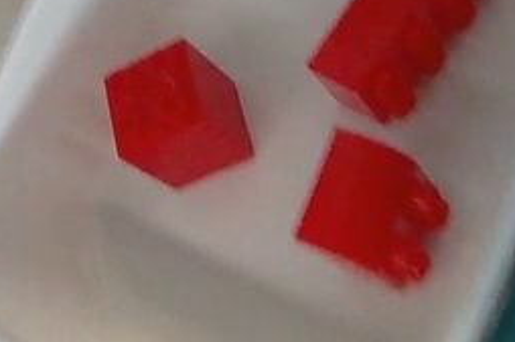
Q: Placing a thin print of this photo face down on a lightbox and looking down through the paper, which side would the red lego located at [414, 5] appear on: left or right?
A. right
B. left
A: B.
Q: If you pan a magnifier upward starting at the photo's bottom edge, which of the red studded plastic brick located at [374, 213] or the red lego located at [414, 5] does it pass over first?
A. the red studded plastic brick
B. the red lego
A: A.
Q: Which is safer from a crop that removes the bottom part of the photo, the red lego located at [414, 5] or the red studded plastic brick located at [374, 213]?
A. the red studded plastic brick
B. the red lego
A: B.
